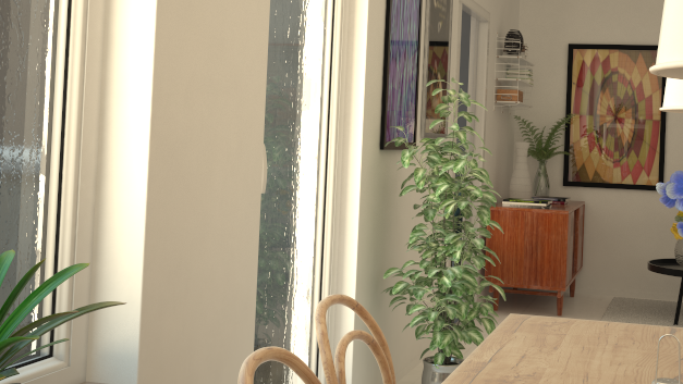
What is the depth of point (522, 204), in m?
6.60
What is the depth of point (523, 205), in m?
6.59
